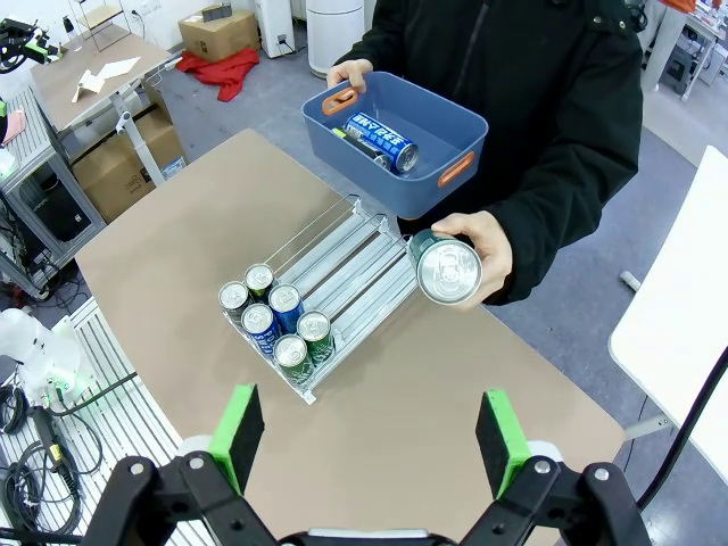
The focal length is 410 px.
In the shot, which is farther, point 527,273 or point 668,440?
point 668,440

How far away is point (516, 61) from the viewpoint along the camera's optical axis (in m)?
0.568

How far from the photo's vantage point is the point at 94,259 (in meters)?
0.859

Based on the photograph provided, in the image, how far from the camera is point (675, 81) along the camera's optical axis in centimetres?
285.6

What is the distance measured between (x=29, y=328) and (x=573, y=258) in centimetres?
221.3

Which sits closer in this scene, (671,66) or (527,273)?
(527,273)

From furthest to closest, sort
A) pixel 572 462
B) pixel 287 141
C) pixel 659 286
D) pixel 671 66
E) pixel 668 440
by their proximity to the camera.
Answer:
1. pixel 671 66
2. pixel 287 141
3. pixel 668 440
4. pixel 659 286
5. pixel 572 462

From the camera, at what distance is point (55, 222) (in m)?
1.730

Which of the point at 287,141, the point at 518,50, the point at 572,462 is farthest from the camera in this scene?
the point at 287,141

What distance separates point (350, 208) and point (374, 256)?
0.139 m

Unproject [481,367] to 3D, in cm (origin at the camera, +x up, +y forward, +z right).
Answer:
(-15.9, 73.2, 22.5)

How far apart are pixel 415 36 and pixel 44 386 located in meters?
1.138

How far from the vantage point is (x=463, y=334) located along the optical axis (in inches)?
30.07

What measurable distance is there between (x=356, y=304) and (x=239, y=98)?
2.269m

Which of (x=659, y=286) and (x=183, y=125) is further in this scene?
(x=183, y=125)

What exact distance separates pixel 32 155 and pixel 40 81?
2.181ft

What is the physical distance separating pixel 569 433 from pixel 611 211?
1901mm

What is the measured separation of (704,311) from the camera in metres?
0.782

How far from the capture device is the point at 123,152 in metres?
1.780

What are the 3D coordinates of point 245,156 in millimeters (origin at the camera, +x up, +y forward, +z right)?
(330, 1003, -303)

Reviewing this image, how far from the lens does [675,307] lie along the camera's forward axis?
789 mm

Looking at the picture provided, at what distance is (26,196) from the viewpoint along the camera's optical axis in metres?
1.707

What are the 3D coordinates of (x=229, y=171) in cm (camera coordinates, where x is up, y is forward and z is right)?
(28.5, 97.9, -33.7)
